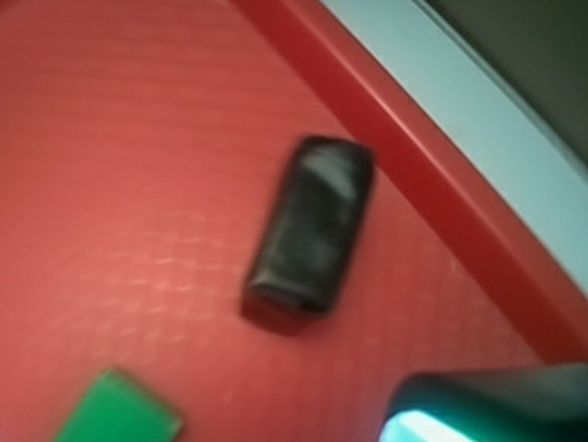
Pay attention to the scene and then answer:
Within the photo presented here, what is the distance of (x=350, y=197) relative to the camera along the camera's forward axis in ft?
0.437

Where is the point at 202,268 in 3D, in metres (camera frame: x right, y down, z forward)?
(-0.029, 0.015, 0.165)

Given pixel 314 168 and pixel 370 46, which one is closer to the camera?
pixel 314 168

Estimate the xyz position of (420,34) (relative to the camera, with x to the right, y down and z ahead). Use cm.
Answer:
(4.6, -6.8, 20.0)

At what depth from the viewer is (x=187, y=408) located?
15.3 cm

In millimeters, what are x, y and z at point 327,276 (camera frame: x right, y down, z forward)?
(8, 13, 127)

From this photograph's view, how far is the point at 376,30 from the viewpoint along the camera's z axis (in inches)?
7.77

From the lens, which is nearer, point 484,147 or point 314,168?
point 314,168

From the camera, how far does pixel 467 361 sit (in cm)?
16.9

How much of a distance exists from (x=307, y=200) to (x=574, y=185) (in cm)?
11.3

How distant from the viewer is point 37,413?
14.6cm

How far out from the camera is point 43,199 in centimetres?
16.4

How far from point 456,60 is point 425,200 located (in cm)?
5.9

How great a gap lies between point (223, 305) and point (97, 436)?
5.7 centimetres

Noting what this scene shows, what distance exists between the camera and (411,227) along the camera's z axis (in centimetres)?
17.8

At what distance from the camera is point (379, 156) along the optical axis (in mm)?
181

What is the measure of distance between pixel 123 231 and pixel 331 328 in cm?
7.6

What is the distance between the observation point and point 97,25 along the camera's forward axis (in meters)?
0.184

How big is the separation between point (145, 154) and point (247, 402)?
0.296 feet

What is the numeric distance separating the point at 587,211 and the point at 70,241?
0.179 metres
